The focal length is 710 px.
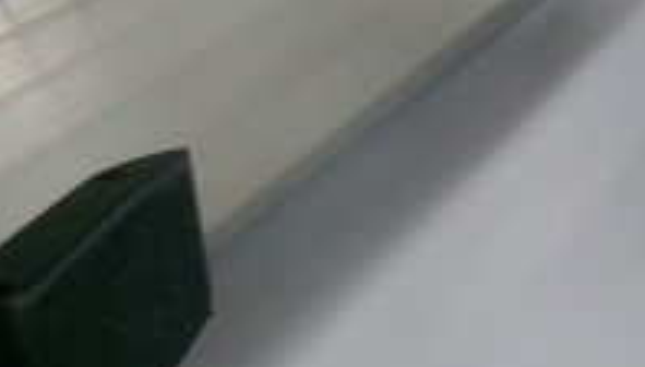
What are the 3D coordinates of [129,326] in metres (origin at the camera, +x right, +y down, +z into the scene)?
(-0.021, 0.016, 0.086)

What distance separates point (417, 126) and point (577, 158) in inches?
2.60

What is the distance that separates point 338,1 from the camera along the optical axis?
12.53 inches

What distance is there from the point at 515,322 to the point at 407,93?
0.350 feet

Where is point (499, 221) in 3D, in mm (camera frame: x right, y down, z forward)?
(65, 14, 255)

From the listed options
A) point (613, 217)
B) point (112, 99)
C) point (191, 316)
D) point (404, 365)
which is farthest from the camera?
point (112, 99)

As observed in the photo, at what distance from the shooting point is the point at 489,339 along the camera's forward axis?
0.225 meters

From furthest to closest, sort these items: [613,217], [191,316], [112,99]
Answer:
[112,99]
[613,217]
[191,316]

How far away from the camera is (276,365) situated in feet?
0.740

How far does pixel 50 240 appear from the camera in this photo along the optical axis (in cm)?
8.1

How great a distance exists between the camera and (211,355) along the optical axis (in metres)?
0.229

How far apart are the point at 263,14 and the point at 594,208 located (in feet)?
0.527

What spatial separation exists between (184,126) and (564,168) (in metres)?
0.145

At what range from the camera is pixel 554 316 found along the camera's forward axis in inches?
9.00

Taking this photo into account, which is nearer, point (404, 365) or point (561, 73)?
point (404, 365)

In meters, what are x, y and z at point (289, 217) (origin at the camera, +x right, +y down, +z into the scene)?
(-0.011, 0.012, 0.261)

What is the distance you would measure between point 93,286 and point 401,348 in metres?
0.159

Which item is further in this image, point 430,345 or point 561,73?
point 561,73

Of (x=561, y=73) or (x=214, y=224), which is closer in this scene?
(x=214, y=224)

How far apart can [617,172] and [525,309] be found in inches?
3.02

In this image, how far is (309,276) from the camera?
246mm

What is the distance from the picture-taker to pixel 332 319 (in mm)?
234

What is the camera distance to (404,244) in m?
0.252
